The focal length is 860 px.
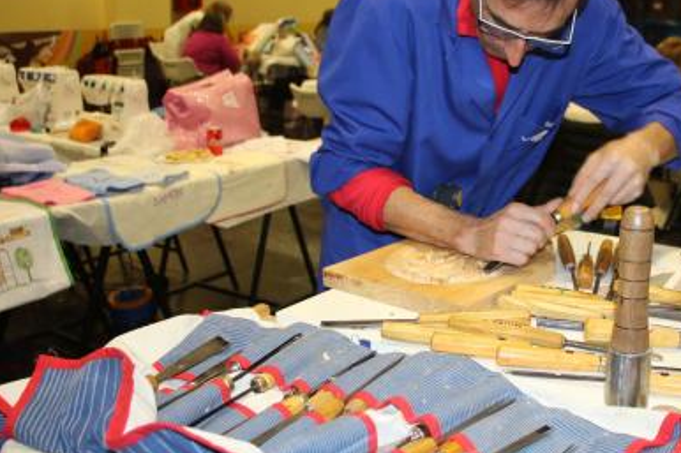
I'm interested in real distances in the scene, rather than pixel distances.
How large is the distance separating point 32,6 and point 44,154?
5678 mm

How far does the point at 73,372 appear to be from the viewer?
3.64 ft

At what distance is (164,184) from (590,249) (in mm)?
1858

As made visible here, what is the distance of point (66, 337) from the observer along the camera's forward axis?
365 cm

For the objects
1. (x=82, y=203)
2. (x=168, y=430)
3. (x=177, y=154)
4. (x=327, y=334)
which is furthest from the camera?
(x=177, y=154)

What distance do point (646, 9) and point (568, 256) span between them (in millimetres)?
15125

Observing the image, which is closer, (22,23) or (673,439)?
(673,439)

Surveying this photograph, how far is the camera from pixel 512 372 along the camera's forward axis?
128cm

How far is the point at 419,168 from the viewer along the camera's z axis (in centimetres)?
183

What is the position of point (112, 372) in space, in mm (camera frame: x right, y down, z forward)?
(-276, 177, 1081)

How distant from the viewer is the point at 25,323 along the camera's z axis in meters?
4.22

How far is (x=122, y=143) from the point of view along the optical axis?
3.76m

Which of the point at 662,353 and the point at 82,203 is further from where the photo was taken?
the point at 82,203

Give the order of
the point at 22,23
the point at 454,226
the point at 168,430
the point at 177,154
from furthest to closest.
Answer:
1. the point at 22,23
2. the point at 177,154
3. the point at 454,226
4. the point at 168,430

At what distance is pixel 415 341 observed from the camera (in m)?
1.39

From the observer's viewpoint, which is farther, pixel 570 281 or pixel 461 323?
pixel 570 281

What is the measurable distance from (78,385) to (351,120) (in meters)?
0.83

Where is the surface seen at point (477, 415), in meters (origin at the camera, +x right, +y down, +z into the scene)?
(0.17, 0.24, 1.09)

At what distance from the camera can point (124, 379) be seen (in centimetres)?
106

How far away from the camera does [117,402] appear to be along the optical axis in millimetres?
1021

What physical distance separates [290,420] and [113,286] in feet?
12.4

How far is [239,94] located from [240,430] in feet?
10.1

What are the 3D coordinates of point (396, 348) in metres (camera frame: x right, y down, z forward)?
(0.09, 0.20, 1.40)
